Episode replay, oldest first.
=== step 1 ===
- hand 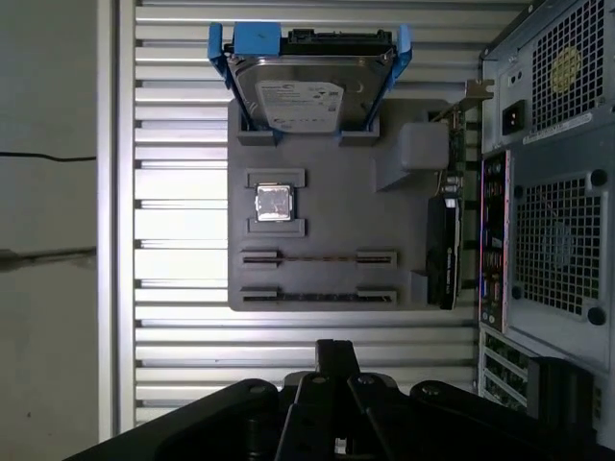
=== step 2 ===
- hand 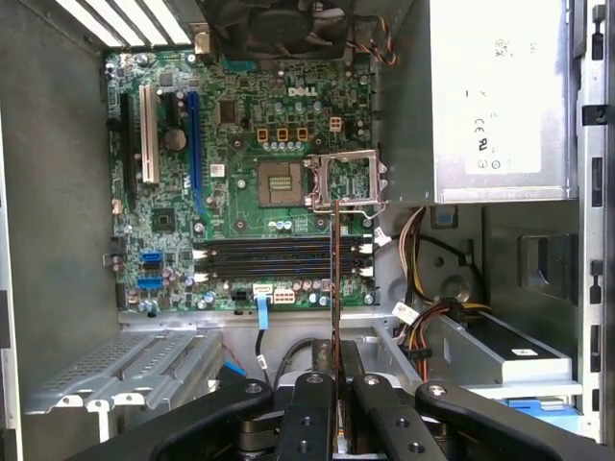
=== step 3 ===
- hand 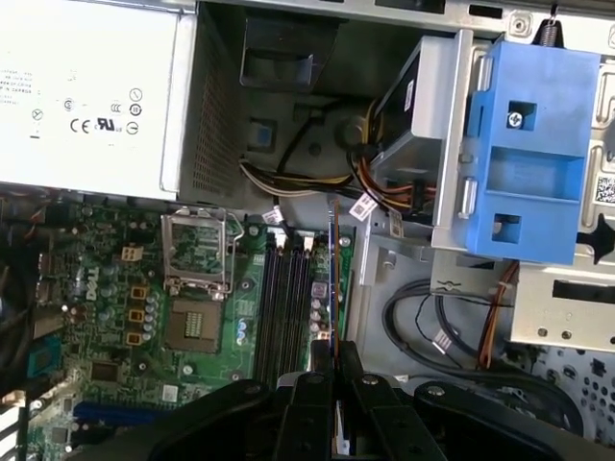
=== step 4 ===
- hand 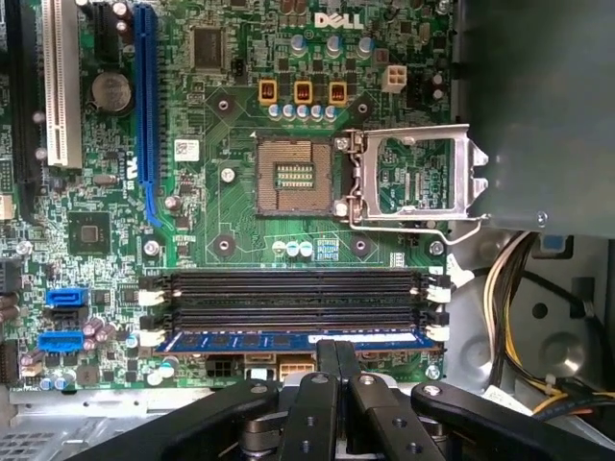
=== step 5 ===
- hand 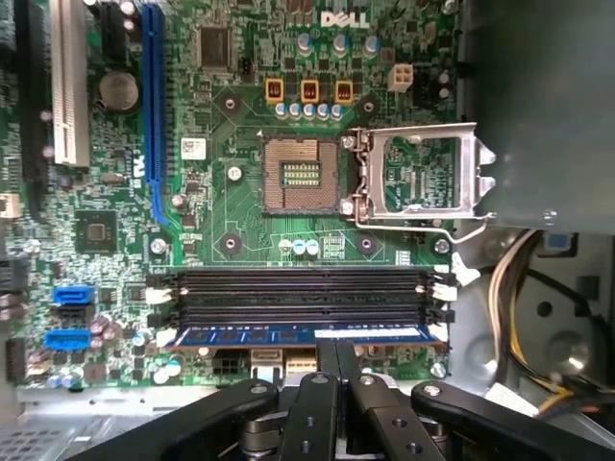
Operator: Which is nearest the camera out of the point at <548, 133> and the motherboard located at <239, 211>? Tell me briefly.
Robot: The point at <548, 133>.
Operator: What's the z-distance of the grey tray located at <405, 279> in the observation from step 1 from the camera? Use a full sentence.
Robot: The camera is 367 millimeters from the grey tray located at <405, 279> in the observation from step 1.
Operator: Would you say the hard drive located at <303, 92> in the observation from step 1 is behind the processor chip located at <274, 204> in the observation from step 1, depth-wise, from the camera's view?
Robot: No
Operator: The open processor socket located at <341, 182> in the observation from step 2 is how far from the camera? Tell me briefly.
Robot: Roughly 355 millimeters.
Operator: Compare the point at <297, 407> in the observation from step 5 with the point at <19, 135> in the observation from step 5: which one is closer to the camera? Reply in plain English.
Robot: Going with the point at <297, 407> in the observation from step 5.
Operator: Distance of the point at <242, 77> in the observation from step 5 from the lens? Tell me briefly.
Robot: That's 203 millimeters.
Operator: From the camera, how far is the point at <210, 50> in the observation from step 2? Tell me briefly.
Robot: Roughly 326 millimeters.
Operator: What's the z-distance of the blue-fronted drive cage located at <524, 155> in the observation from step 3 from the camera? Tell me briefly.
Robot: About 149 millimeters from the camera.
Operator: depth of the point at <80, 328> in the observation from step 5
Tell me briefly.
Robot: Estimated at 205 millimeters.
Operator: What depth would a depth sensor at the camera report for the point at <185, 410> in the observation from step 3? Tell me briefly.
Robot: 95 millimeters.
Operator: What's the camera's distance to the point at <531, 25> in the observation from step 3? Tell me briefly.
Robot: Maybe 146 millimeters.
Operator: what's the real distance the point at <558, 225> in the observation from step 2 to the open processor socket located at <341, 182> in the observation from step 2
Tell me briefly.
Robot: Around 179 millimeters.
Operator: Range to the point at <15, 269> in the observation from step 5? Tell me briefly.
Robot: Roughly 198 millimeters from the viewpoint.
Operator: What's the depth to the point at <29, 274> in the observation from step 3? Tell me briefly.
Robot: Approximately 244 millimeters.
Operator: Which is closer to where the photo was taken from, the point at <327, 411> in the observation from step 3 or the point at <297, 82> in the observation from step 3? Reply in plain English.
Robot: The point at <327, 411> in the observation from step 3, by the look of it.
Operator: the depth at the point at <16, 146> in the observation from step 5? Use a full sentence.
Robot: The point at <16, 146> in the observation from step 5 sits about 198 millimeters away.
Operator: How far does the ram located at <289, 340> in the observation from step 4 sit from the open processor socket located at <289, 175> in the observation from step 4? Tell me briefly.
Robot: approx 87 millimeters
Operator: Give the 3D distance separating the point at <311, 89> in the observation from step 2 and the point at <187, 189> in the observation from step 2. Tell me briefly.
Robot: Approximately 148 millimeters.
